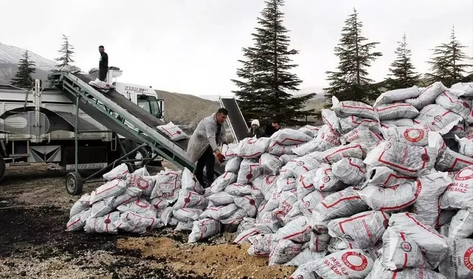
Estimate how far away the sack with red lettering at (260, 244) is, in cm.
377.3
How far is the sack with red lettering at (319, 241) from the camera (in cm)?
330.9
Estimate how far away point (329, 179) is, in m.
3.66
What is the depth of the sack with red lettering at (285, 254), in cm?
349.0
